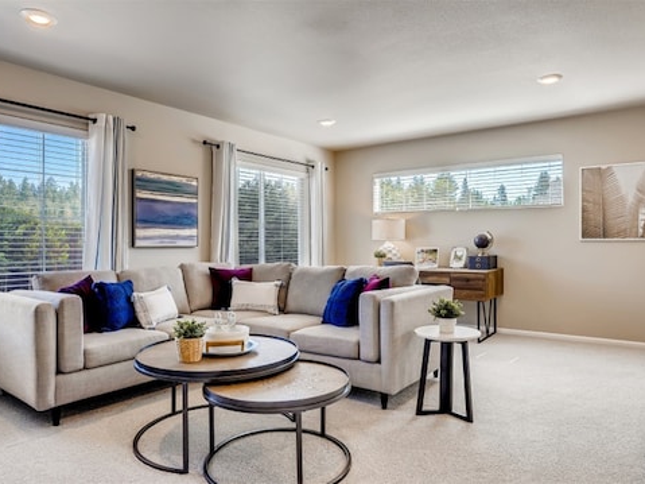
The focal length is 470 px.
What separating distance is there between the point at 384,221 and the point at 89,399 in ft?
13.0

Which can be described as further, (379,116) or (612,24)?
(379,116)

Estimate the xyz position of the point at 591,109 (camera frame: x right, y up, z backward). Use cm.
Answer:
(275, 135, -478)

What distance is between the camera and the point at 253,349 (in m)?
2.60

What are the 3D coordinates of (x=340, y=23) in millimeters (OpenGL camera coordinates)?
(107, 1325, -2858)

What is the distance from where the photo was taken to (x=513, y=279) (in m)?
5.42

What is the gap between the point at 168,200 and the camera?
466 cm

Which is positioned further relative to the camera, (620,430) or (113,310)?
(113,310)

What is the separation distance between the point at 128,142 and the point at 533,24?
3.44m

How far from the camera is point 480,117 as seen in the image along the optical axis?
16.6ft

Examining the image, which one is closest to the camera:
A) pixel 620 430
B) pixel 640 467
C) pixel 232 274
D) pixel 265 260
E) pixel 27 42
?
pixel 640 467

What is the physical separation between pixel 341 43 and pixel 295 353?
204 cm

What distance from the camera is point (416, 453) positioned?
240 cm

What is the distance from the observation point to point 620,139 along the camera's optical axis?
479 centimetres

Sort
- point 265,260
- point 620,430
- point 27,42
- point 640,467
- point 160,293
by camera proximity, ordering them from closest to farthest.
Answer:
point 640,467 < point 620,430 < point 27,42 < point 160,293 < point 265,260

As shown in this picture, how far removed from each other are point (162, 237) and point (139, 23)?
7.17 feet

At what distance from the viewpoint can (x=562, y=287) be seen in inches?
202

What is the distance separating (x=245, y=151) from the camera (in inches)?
215

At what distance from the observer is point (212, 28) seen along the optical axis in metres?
2.95

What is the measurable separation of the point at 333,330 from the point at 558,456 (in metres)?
1.58

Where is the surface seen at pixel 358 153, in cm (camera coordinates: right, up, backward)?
(52, 127, -675)

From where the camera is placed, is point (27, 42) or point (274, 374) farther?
point (27, 42)

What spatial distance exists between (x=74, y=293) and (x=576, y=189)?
16.1 feet
